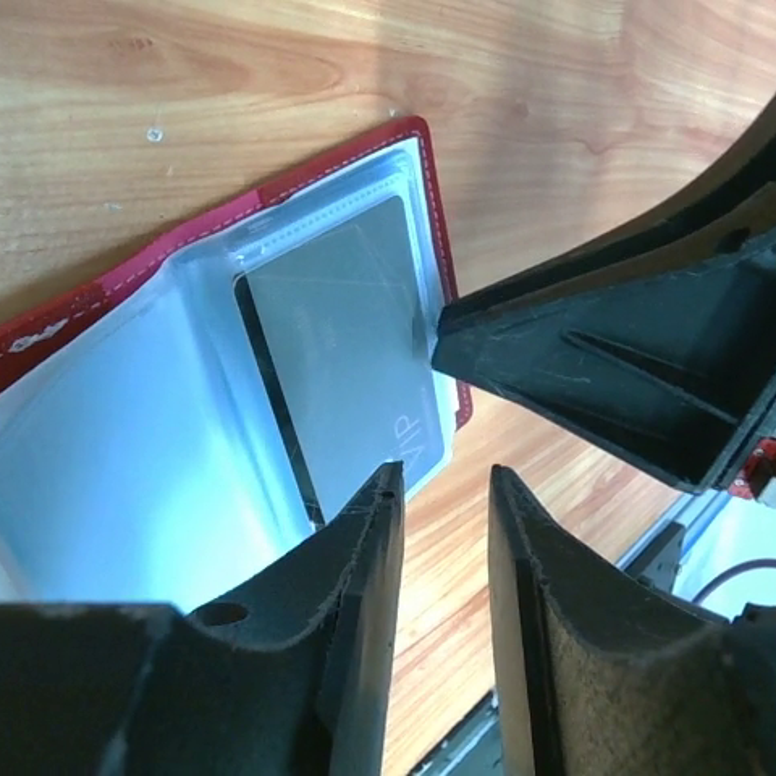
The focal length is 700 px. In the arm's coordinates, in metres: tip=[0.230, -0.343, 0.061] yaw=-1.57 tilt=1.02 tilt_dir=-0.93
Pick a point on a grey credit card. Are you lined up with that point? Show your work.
Grey credit card: pixel (335, 324)
Going straight down, the gripper lands at: (309, 428)
Error right in the image: about 0.010 m
Error up in the image: about 0.024 m
Image right, in the arm's axes = (cos(yaw), sin(yaw)) = (cos(-1.57), sin(-1.57)) = (0.001, -1.000)
Image up, in the arm's axes = (-sin(yaw), cos(yaw)) = (1.000, 0.001)
Move = error right * image right + error up * image up = 0.010 * (0.001, -1.000) + 0.024 * (1.000, 0.001) = (0.024, -0.010) m
New position = tip + move = (0.230, -0.343) + (0.024, -0.010) = (0.254, -0.353) m
Length of the move = sqrt(0.024^2 + (-0.010)^2) = 0.026 m
Lined up (within 0.02 m)? 0.026 >= 0.02, so no
